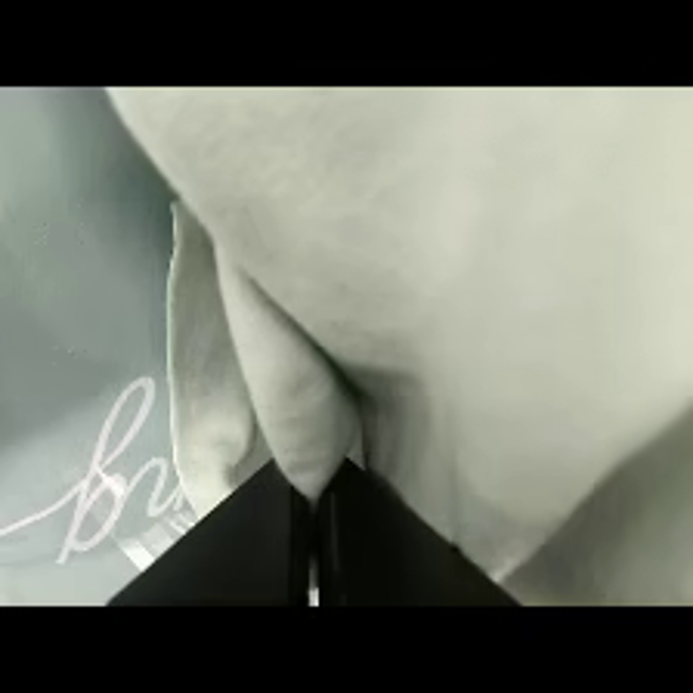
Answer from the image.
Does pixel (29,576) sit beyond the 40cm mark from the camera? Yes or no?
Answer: no
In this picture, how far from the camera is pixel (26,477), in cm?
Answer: 15.4cm
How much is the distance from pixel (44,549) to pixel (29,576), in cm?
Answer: 0.7cm
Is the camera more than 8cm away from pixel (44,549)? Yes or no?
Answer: yes
